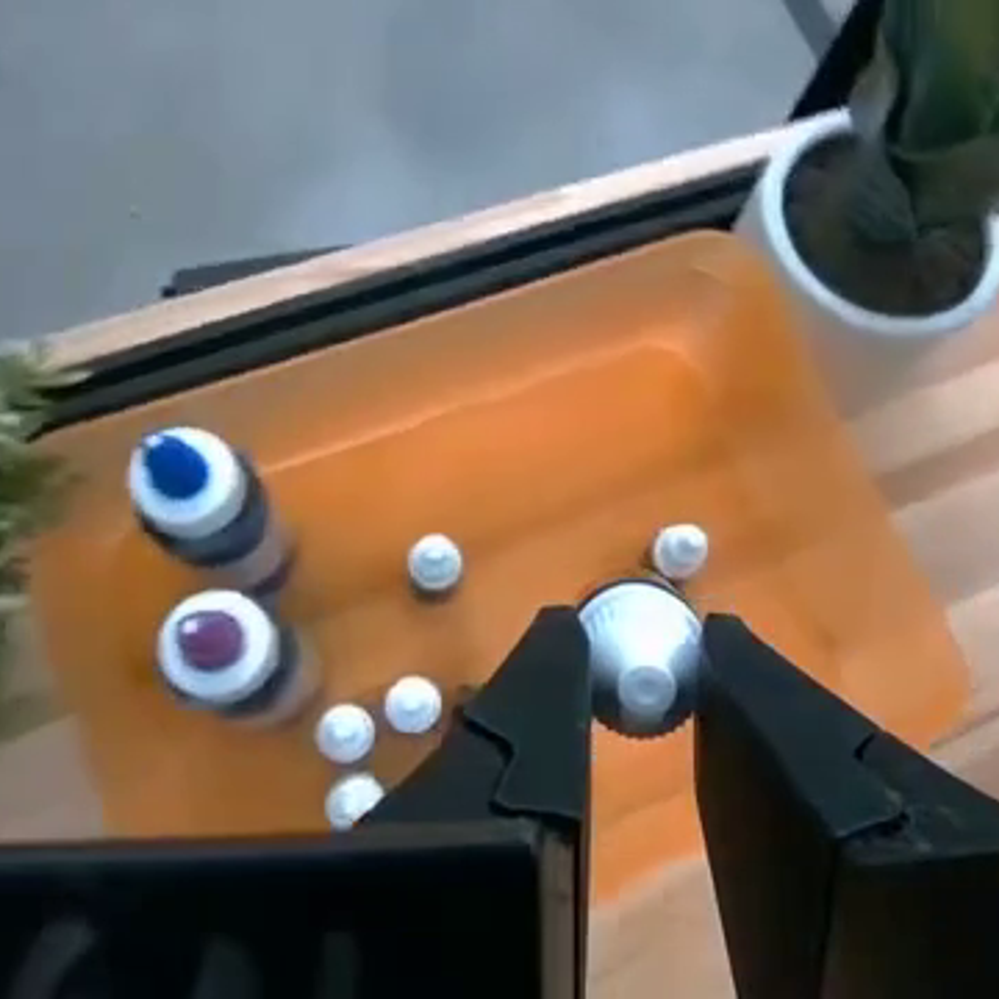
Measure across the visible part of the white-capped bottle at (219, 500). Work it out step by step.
Actual span: about 3.3 cm
Edge pixels: (184, 559), (244, 459)
Span in the image = sqrt((244 - 184)^2 + (559 - 459)^2) = 117 px
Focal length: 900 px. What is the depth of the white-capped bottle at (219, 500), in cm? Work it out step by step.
Distance = focal length * actual span / span in the image = 900 * 3.3 / 117 = 25.4 cm
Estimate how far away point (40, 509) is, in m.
0.216
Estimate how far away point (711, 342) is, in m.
0.371
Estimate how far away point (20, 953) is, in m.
0.036
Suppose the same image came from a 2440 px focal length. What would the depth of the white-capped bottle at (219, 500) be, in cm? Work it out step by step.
Distance = focal length * actual span / span in the image = 2440 * 3.3 / 117 = 68.8 cm
